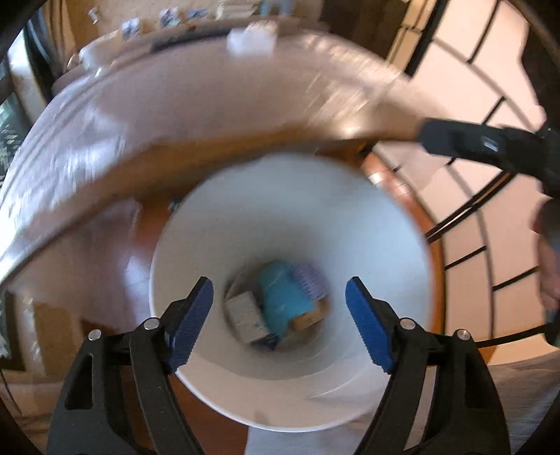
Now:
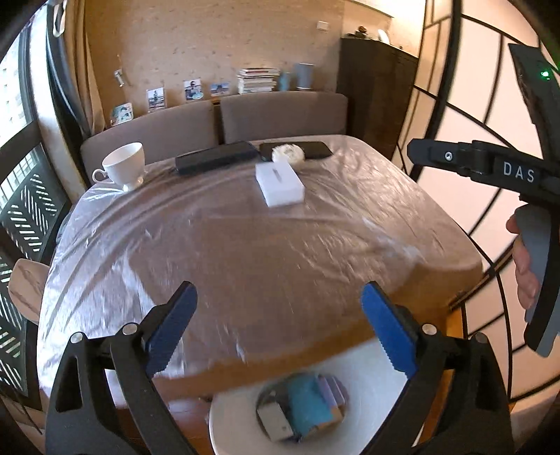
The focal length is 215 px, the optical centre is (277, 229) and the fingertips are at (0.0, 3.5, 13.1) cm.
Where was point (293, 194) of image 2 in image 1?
[262, 47]
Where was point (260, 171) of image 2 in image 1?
[231, 39]
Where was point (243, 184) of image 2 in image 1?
[213, 49]
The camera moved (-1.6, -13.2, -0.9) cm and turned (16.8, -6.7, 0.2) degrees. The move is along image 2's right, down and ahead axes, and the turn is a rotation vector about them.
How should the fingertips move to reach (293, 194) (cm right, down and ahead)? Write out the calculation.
In image 1: (262, 47)
Lens distortion: too large to triangulate
Depth: about 28.5 cm
Right of the camera = (x - centre x) * depth / focal length = (293 - 277) * 28.5 / 215 = 2.1 cm
Down from the camera = (y - centre y) * depth / focal length = (194 - 229) * 28.5 / 215 = -4.6 cm
From the fingertips = (right, down, depth) - fingertips = (2.1, -4.6, 28.5) - (0.0, 3.5, 13.1) = (2.1, -8.1, 15.4) cm
If I closed now, would that point be between the fingertips? no
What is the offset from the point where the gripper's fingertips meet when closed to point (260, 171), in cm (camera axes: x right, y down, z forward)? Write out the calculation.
In image 1: (231, 39)
Lens distortion: too large to triangulate
Depth: about 31.3 cm
Right of the camera: about -2.6 cm
Down from the camera: about -8.6 cm
From the fingertips = (right, down, depth) - fingertips = (-2.6, -8.6, 31.3) - (0.0, 3.5, 13.1) = (-2.6, -12.1, 18.2) cm
If I closed now, would that point be between the fingertips? no
